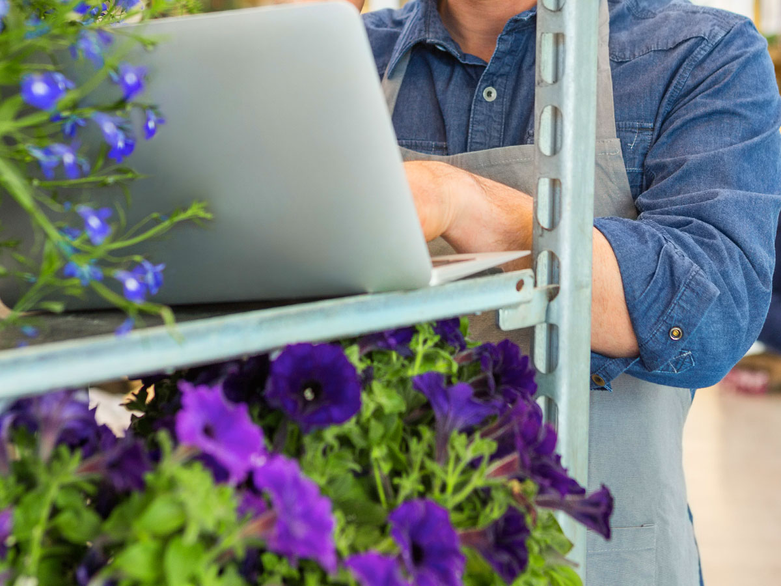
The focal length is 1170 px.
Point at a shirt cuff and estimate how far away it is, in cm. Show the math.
Position in the image: (655, 302)
Edge pixels: (649, 226), (663, 383)
Size in the image = √((663 - 649)² + (383 - 226)²) = 158 px
True size ≈ 12.6 cm
Distance = focal length · true size / size in the image = 1170 · 12.6 / 158 = 93.3 cm
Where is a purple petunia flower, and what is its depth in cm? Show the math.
Position in the image: (296, 513)
Edge pixels: (269, 458), (332, 573)
Size in the image = √((332 - 269)² + (573 - 458)²) = 131 px
True size ≈ 6.6 cm
Distance = focal length · true size / size in the image = 1170 · 6.6 / 131 = 58.9 cm
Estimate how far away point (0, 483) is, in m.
0.59
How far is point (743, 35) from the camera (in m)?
1.11
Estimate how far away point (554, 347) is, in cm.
82.0
